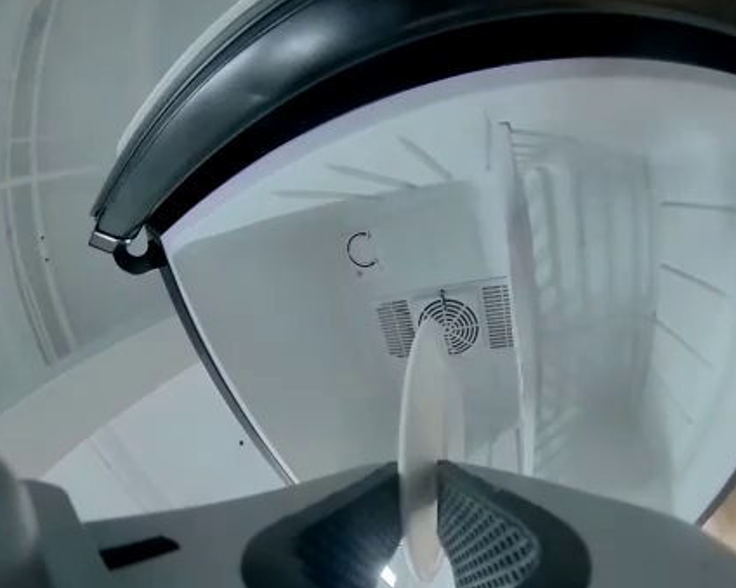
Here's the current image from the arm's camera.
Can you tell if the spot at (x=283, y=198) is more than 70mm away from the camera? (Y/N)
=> Y.
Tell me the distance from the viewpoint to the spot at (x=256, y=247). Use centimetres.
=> 24.8cm.
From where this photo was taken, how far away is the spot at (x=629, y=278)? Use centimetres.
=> 20.9cm.
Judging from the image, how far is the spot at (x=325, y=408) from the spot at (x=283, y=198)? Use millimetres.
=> 225mm.
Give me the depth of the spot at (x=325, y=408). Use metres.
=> 0.288m.
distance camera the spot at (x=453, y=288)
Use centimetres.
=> 30.8cm.
